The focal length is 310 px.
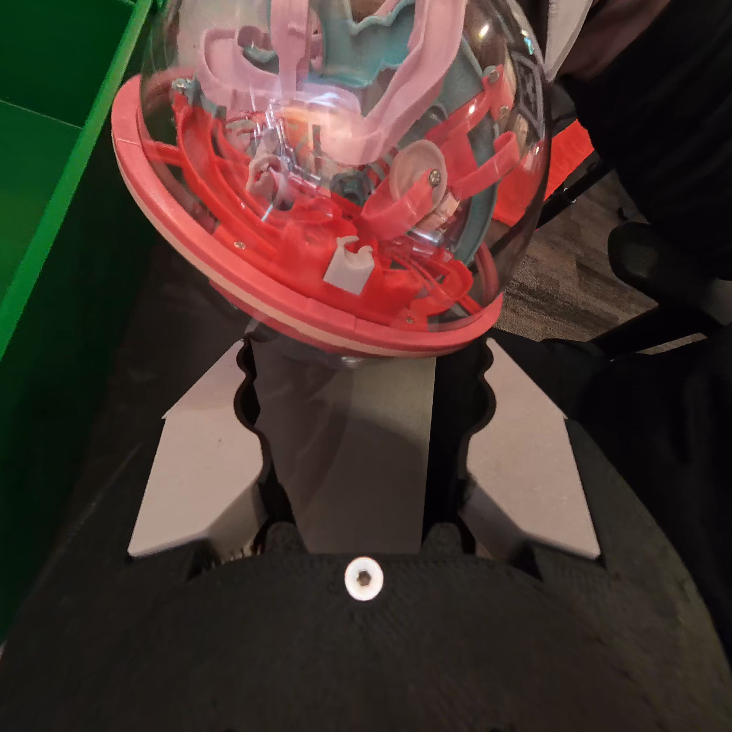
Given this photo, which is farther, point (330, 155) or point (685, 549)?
point (685, 549)

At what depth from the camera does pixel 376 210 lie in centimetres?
7.7

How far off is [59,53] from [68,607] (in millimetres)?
253

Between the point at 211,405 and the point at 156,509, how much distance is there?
32 millimetres

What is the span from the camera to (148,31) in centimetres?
11.9

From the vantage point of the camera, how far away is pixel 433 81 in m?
0.072

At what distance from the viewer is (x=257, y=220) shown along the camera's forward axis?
0.076 metres

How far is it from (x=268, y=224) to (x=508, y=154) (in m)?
0.072

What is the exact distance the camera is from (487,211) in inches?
3.51

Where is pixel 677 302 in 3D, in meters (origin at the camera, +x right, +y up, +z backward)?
(0.308, 0.063, -0.304)

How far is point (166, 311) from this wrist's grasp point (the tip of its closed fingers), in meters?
0.125

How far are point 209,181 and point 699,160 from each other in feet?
1.156

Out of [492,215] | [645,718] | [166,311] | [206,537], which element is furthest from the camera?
[166,311]

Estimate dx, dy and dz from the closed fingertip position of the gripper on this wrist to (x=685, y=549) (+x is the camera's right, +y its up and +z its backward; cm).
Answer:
(21.1, -13.7, -5.1)

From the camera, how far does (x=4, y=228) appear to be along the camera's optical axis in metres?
0.163

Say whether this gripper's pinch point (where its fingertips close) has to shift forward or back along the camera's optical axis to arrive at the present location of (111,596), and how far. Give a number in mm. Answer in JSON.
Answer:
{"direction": "back", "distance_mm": 101}

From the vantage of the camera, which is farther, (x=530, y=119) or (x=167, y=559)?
(x=530, y=119)

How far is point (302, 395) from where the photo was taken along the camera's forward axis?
0.201 m

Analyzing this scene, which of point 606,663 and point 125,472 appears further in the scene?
point 125,472

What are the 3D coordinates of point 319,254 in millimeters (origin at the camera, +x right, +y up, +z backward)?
(-12, 28, -76)

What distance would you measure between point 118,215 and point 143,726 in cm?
16.0

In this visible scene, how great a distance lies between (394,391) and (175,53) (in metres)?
0.191

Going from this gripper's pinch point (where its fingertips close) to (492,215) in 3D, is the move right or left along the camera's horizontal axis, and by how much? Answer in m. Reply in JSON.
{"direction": "right", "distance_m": 0.037}

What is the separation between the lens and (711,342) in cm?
25.1

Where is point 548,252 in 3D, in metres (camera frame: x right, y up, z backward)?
(0.940, 0.583, -1.579)

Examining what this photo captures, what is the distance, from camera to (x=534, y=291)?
1.447 metres

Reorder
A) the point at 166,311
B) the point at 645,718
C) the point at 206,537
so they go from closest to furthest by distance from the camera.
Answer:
the point at 645,718, the point at 206,537, the point at 166,311
